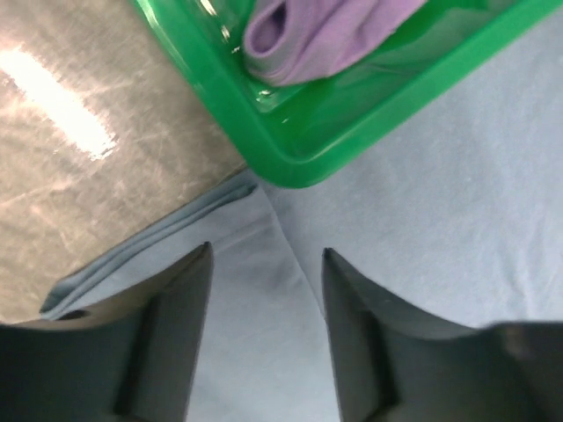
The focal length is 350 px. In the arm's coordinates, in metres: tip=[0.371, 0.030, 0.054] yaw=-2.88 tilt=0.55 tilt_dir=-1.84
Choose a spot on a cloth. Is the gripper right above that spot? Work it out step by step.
Cloth: at (297, 41)
Spot straight below the gripper: (247, 216)
Gap right in the picture ≈ 0.018 m
Gap up in the picture ≈ 0.084 m
Picture right, in the arm's axes = (cos(yaw), sin(yaw)) = (cos(-2.88), sin(-2.88)) = (-0.966, -0.259)
Picture up, in the arm's axes = (-sin(yaw), cos(yaw)) = (0.259, -0.966)
Move = gap right * picture right + gap up * picture up = 0.018 * (-0.966, -0.259) + 0.084 * (0.259, -0.966) = (0.004, -0.086) m
New position = tip + move = (0.371, 0.030) + (0.004, -0.086) = (0.375, -0.056) m
Distance to move = sqrt(0.004^2 + (-0.086)^2) = 0.086 m
Lined up (within 0.02 m)? 0.086 >= 0.02, so no
